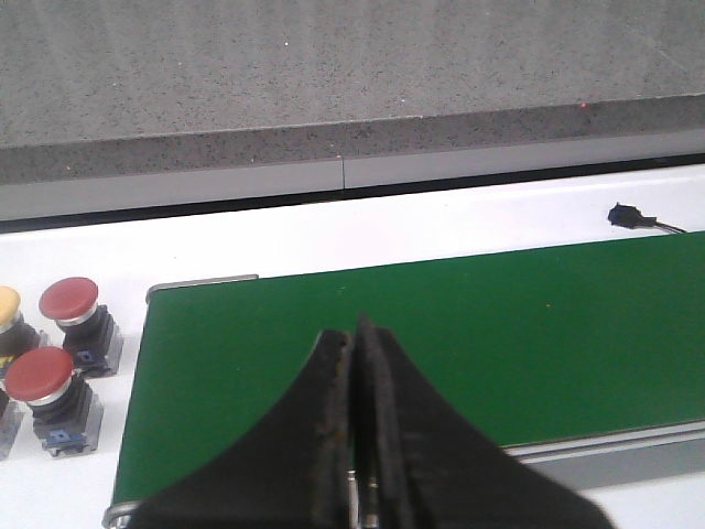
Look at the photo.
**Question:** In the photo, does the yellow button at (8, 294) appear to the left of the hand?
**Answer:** yep

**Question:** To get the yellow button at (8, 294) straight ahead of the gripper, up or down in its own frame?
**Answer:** down

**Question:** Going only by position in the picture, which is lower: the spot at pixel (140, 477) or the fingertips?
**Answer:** the spot at pixel (140, 477)

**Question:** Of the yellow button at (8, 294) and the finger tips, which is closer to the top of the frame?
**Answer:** the yellow button at (8, 294)

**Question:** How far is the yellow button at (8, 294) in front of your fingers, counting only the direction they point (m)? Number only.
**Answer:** 0.250

